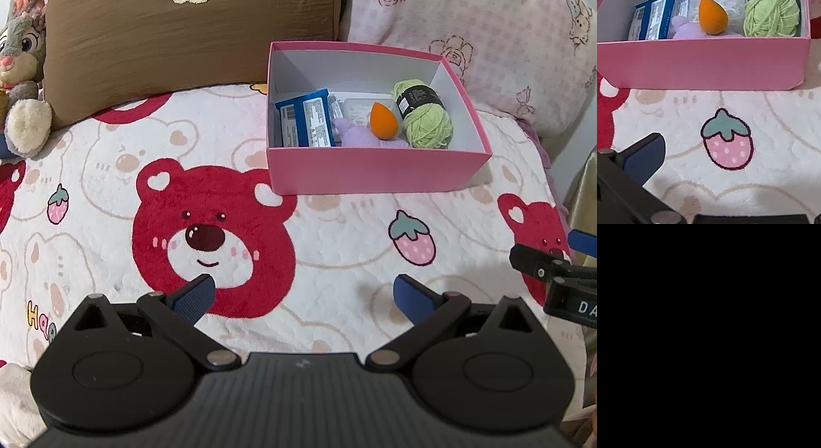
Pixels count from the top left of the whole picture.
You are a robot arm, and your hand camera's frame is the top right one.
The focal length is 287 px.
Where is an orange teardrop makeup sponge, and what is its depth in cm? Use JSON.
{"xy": [713, 15], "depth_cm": 38.5}
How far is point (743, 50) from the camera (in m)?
0.313
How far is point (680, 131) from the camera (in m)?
0.363
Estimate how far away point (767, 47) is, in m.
0.306
